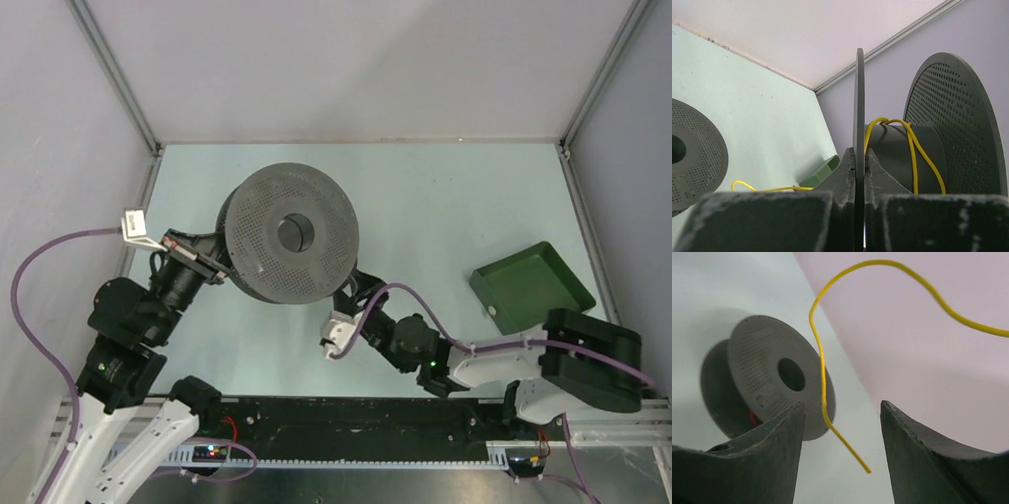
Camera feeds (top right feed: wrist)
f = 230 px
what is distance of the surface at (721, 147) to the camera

That's 45.8 centimetres.

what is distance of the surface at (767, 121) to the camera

That's 71.7 centimetres.

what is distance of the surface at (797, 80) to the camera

That's 101.7 centimetres.

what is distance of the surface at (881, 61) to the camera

That's 100.7 centimetres.

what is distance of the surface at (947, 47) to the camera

That's 86.1 centimetres.

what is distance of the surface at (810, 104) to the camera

That's 100.3 centimetres.

